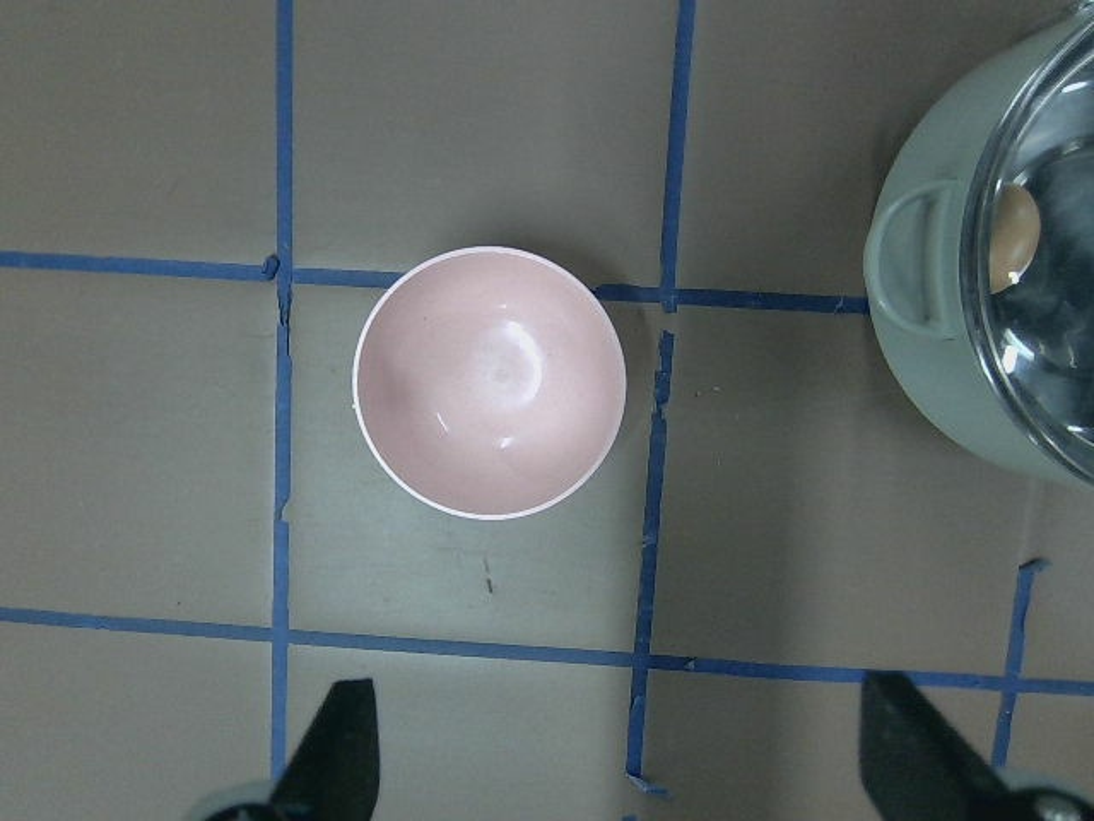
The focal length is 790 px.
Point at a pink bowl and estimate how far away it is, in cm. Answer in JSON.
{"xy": [491, 375], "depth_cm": 48.6}
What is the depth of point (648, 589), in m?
0.51
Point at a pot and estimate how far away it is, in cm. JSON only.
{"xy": [978, 264], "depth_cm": 35.0}
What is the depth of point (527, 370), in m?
0.48
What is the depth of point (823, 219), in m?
0.47
